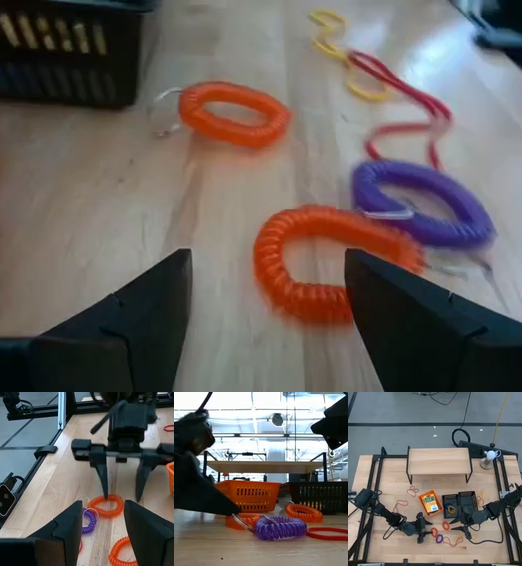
Please say whether the purple coil at (423, 201) lies to the right of the robot's hand. Reply YES or NO. YES
